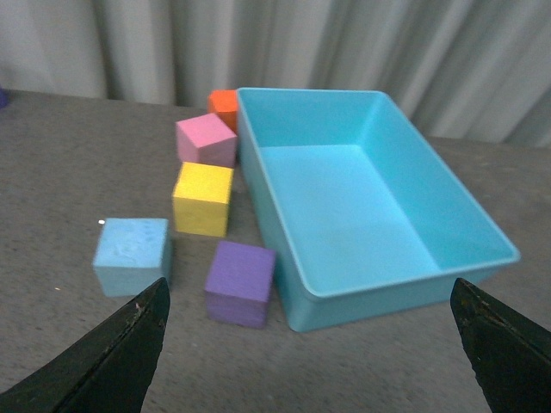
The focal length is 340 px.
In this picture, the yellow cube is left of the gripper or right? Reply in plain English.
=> For the yellow cube, it's left.
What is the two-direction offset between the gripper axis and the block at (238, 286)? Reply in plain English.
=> Go 43 mm left and 144 mm down.
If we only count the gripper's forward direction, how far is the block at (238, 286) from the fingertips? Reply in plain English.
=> Approx. 158 mm.
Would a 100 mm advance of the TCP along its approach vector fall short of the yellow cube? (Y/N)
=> Y
